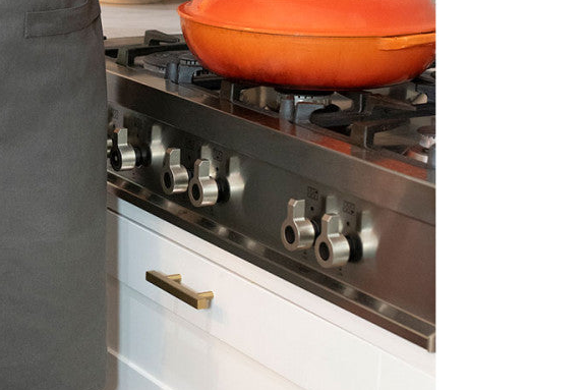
Question: How far away does the spot at pixel column 66, row 156 sit from the point where this was shot? [metres]
Answer: 2.22 m

Question: How far away does the orange pot lid sit from the point where this was shot? [metres]
Answer: 2.17 m

Question: How far away does the spot at pixel column 297, row 126 sit from the point where this was shot? [metres]
Answer: 2.14 m

